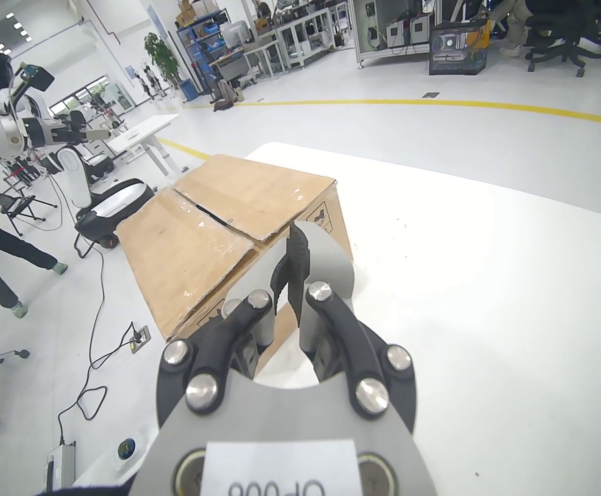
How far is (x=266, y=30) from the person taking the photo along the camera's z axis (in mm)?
4091

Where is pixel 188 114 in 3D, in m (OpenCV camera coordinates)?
(-2.148, -2.621, 4.589)

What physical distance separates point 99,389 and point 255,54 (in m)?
5.498

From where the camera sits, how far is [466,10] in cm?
188.8

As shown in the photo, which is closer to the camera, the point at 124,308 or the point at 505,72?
the point at 124,308

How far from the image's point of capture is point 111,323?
1.354 meters

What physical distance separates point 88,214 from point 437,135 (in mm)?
2791

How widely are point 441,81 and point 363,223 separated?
2.569 metres

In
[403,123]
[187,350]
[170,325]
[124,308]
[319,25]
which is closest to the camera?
[187,350]

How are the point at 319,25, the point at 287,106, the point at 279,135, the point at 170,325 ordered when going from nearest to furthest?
the point at 170,325, the point at 279,135, the point at 287,106, the point at 319,25

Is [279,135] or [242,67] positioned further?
[242,67]

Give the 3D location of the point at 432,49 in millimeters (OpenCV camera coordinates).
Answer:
(1399, -1897, 2050)

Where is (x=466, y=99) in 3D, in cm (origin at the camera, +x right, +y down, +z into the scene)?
(143.0, -115.4, 170.9)

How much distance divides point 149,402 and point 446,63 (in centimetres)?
345.1

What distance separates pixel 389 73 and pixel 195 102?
4.537 m

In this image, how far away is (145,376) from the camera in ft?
3.429

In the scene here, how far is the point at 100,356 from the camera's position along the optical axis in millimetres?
1208

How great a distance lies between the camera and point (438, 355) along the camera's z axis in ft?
0.824

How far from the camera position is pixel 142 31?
16.724 feet

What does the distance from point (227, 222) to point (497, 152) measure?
5.604ft

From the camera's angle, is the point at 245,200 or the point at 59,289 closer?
the point at 245,200

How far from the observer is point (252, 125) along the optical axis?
2.891 metres

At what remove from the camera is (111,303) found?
1.484 metres
